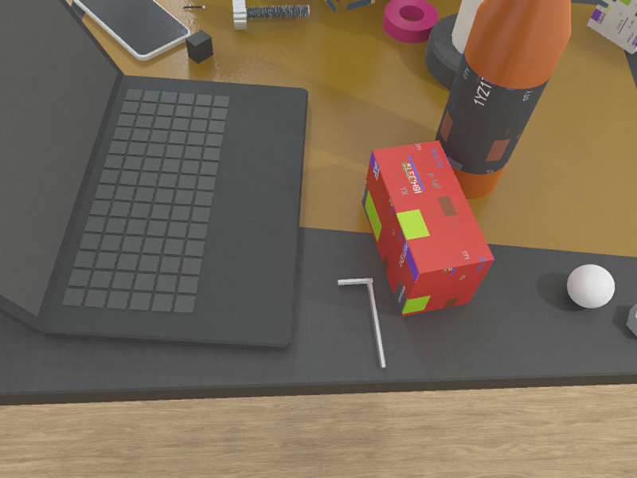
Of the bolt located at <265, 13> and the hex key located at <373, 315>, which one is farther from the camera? The bolt
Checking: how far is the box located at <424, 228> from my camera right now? About 19.3 inches
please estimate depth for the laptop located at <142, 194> About 22.5 inches
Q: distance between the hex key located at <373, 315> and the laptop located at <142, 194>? About 9.8 inches
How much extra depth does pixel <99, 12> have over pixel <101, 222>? About 6.7 inches
